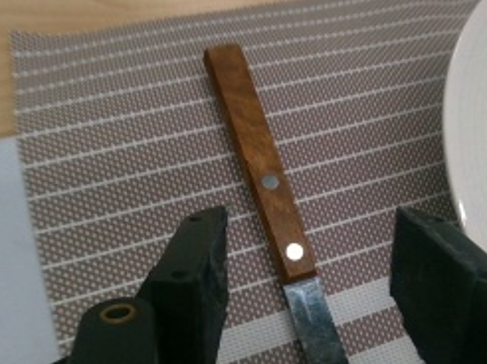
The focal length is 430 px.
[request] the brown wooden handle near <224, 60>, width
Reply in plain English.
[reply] 14 mm wide.
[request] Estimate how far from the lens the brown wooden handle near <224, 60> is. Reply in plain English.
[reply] The camera is 173 mm from the brown wooden handle near <224, 60>.
